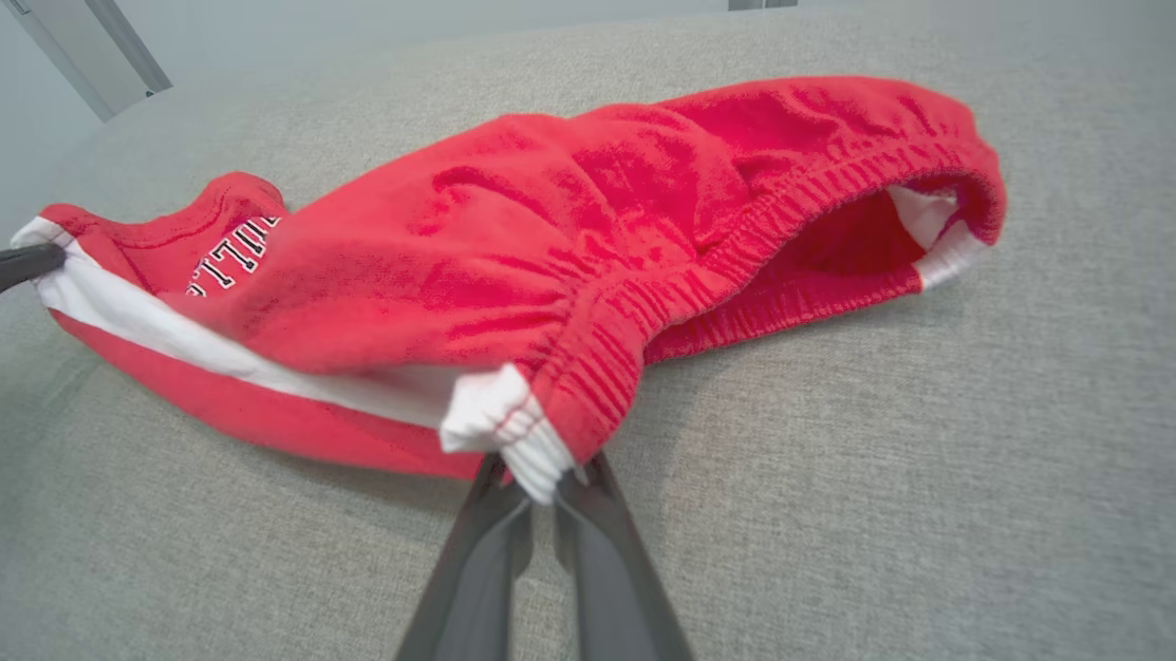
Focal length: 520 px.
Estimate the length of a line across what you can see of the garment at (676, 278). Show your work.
Actual span ≈ 27.2 cm
Opposite edges: (144, 383), (1003, 215)
Span in pixels = √((1003 − 144)² + (383 − 215)²) = 875 px
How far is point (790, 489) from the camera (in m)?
0.143
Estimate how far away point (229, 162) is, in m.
0.338
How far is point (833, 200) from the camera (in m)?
0.132
